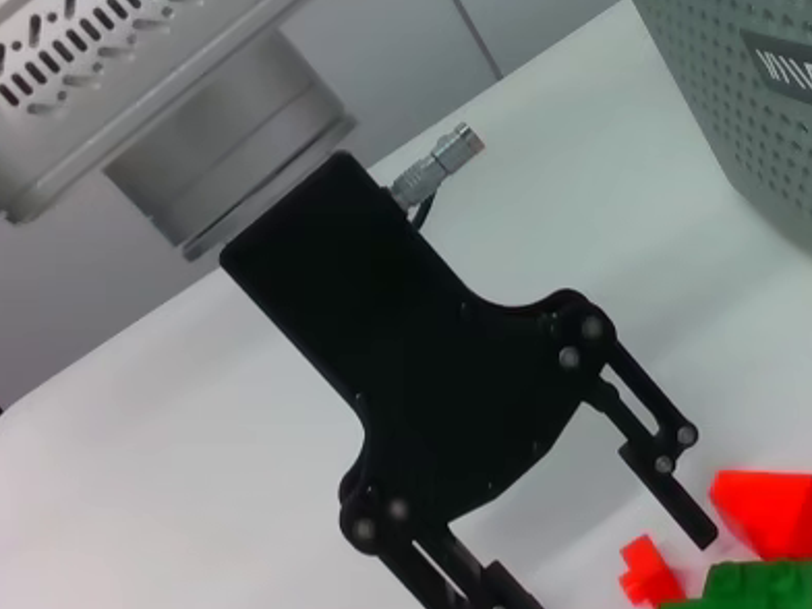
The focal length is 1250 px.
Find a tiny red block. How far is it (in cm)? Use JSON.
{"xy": [647, 574], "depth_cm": 35.7}
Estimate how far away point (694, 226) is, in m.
0.52
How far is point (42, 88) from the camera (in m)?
0.26
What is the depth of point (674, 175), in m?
0.56
